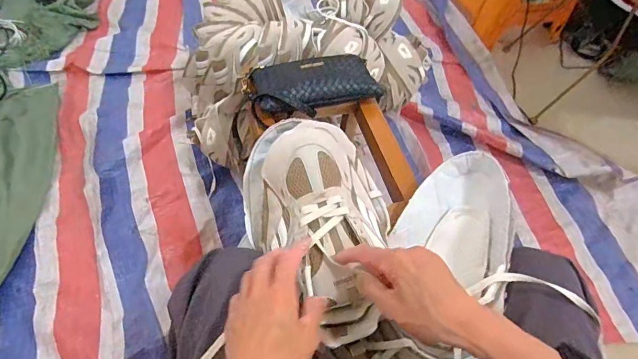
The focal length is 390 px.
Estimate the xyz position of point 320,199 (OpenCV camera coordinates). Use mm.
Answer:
(1, 22, 437)

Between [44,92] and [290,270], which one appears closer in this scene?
[290,270]

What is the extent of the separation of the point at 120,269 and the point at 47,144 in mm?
403

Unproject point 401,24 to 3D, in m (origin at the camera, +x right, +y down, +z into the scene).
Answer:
(0.285, -0.537, 1.345)

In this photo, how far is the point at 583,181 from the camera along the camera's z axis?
3.553 ft

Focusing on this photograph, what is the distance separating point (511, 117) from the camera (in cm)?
114.3

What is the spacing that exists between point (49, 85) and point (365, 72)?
88.8 centimetres

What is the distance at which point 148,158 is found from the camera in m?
0.944

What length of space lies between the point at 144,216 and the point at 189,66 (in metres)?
0.343

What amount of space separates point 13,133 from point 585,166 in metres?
1.417

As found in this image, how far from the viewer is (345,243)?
1.419 feet

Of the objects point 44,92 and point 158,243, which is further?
point 44,92

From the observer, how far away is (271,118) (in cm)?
63.8

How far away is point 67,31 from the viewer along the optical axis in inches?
44.94

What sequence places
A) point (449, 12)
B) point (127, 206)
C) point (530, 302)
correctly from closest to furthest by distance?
1. point (530, 302)
2. point (127, 206)
3. point (449, 12)

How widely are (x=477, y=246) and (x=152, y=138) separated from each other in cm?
80.0

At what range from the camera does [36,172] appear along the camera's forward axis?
88.2 cm

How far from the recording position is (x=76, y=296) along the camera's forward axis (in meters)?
0.755

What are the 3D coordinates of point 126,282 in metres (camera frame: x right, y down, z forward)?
(-0.380, 0.202, 0.766)

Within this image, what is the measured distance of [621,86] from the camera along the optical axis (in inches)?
50.74

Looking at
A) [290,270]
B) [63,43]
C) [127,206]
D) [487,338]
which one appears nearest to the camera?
[487,338]

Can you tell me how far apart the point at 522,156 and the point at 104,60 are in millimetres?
1194

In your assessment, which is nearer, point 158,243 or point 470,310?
point 470,310
